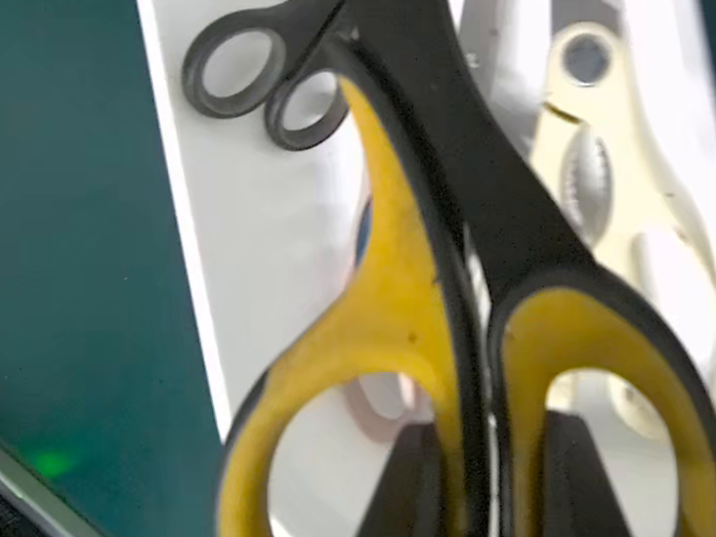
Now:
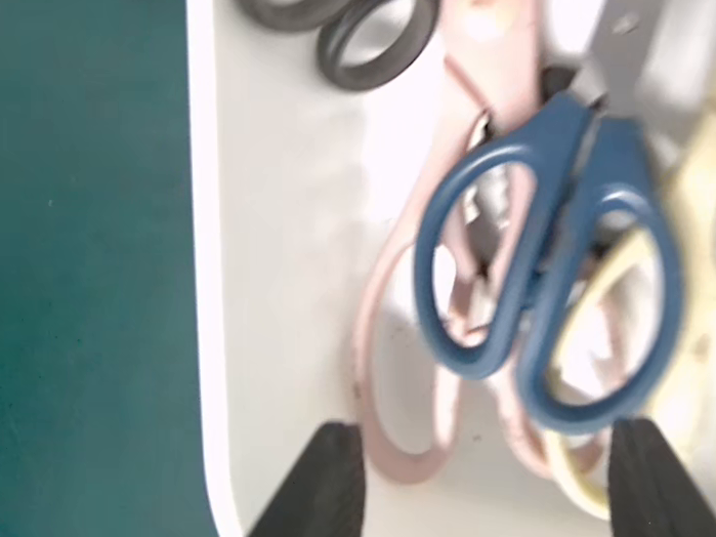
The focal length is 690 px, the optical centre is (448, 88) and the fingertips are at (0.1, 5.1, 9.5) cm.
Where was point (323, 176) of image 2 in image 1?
[288, 216]
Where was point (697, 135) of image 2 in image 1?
[540, 130]
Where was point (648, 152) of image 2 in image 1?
[505, 152]
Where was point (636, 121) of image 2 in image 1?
[500, 131]
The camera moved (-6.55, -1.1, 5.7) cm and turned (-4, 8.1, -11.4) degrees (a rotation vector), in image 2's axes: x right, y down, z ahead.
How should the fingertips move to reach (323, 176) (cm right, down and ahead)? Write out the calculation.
In image 1: (288, 216)
Lens distortion: small
With the camera's turn undone = (288, 216) rotated by (4, -8.1, 11.4) degrees = (165, 127)
Parallax in x = 165 - 323 = -158 px
Pixels from centre = 165 - 448 = -283 px
Depth = (focal length * move right - pixels from centre * move ahead) / parallax = (690 * (-6.55) - (-283) * 5.7) / (-158) = (-4519.5 - (-1613.1)) / (-158) = -2906.4 / (-158) = 18.4 cm
Right of the camera: about -3.3 cm
Down from the camera: about 2.2 cm
Offset = (right, down, depth) - fingertips = (-3.3, 2.2, 18.4) - (0.1, 5.1, 9.5) = (-3.4, -2.9, 8.9) cm
Between the fingers? no
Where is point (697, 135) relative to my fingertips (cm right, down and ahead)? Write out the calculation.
In image 1: (540, 130)
Lens distortion: small
With the camera's turn undone = (540, 130) rotated by (4, -8.1, 11.4) degrees = (437, 89)
Parallax in x = 437 - 697 = -260 px
Pixels from centre = 437 - 448 = -11 px
Depth = (focal length * move right - pixels from centre * move ahead) / parallax = (690 * (-6.55) - (-11) * 5.7) / (-260) = (-4519.5 - (-62.7)) / (-260) = -4456.8 / (-260) = 17.1 cm
Right of the camera = (x - centre x) * depth / focal length = (697 - 448) * 17.1 / 690 = 6.2 cm
Down from the camera = (y - centre y) * depth / focal length = (135 - 88) * 17.1 / 690 = 1.2 cm
Offset = (right, down, depth) - fingertips = (6.2, 1.2, 17.1) - (0.1, 5.1, 9.5) = (6.1, -3.9, 7.6) cm
Between the fingers? no
